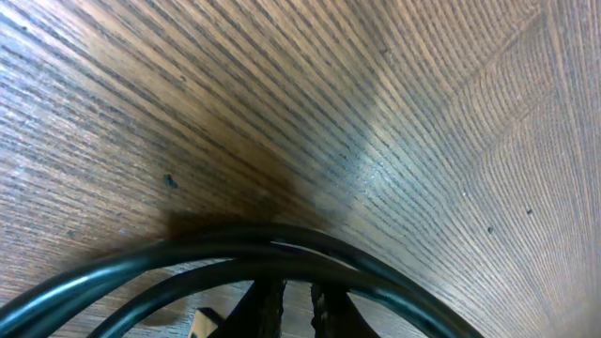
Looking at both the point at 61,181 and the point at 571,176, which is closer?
the point at 61,181

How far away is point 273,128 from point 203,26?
28 mm

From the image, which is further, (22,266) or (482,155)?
(482,155)

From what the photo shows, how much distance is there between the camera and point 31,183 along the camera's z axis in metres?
0.063

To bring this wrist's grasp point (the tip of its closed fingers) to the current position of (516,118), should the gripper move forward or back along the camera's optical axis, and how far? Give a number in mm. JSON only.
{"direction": "forward", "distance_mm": 23}

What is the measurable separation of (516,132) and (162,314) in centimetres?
14.7

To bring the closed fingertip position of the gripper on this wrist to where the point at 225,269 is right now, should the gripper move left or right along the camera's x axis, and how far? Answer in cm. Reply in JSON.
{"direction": "left", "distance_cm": 2.0}

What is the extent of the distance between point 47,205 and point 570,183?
0.229 m

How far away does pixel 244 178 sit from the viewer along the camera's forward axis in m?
0.083

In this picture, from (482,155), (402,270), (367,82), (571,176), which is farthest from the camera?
(571,176)

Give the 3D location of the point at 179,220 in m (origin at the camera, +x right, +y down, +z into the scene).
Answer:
(-0.033, 0.014, 0.082)

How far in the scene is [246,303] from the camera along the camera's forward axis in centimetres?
6.6

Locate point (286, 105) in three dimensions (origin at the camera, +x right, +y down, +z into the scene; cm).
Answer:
(-0.4, -1.6, 7.7)

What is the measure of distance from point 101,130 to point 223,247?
0.041m

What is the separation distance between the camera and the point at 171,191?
0.252 ft

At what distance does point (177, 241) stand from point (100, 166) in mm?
27

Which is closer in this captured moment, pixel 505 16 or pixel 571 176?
pixel 505 16

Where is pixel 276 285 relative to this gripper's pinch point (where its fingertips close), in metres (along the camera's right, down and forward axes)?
(-0.006, -0.003, -0.016)

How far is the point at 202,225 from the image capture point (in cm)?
8.6

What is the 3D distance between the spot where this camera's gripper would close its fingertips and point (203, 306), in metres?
0.034

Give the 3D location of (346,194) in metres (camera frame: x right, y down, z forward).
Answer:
(0.015, 0.008, 0.102)

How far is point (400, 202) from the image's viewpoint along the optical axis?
0.116 meters

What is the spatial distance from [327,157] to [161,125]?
0.150 feet

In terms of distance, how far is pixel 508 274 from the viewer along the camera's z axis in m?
0.200

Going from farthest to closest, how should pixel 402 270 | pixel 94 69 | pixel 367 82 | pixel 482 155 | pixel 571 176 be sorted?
pixel 571 176 > pixel 402 270 > pixel 482 155 > pixel 367 82 > pixel 94 69

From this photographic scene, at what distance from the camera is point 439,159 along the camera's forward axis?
4.42 inches

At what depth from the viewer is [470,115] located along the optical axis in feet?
0.351
